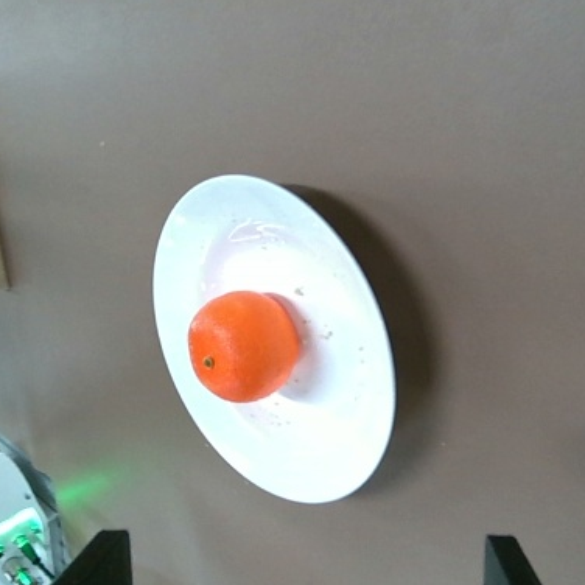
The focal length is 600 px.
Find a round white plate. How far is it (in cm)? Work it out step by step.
Pixel: (325, 445)
Endpoints: (212, 179), (336, 500)
Size in the image = sqrt((336 - 212)**2 + (500 - 179)**2) = 344 px
Real size ~ 21.7 cm
Depth = focal length * real size / size in the image = 600 * 21.7 / 344 = 37.8 cm
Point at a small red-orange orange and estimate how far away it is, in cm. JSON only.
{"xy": [245, 344], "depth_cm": 37.4}
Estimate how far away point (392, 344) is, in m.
0.368
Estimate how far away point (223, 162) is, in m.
0.418
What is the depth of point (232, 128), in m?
0.403
